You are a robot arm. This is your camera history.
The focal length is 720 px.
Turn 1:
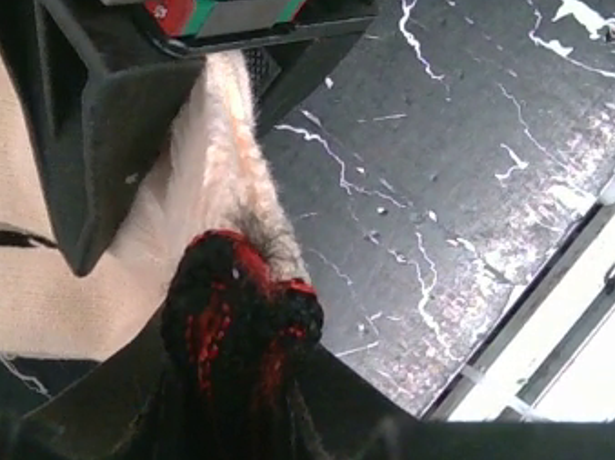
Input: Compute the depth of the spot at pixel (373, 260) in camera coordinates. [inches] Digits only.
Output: 9
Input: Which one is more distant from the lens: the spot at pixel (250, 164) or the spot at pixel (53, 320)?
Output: spot at pixel (53, 320)
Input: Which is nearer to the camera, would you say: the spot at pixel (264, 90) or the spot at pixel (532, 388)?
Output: spot at pixel (264, 90)
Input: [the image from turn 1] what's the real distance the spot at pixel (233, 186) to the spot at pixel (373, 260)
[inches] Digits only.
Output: 4
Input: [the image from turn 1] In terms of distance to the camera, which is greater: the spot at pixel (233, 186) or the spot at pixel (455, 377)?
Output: spot at pixel (455, 377)
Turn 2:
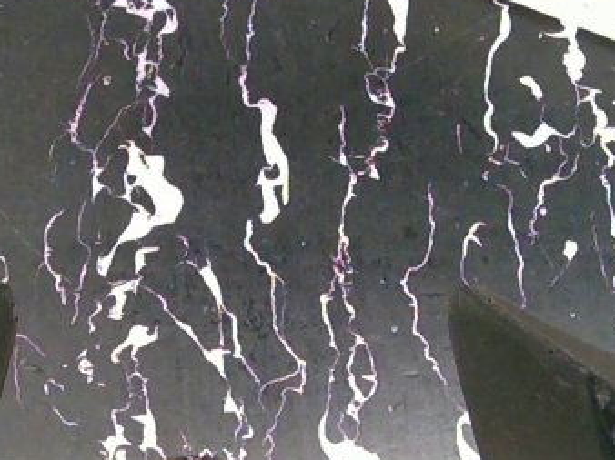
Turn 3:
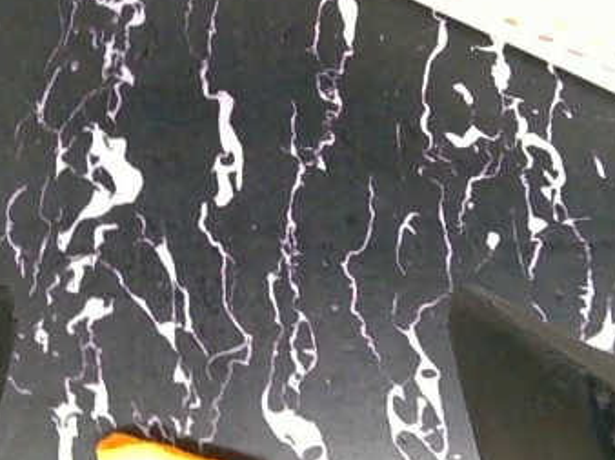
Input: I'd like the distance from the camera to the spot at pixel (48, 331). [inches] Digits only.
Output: 12
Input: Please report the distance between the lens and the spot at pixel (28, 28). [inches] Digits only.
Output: 13
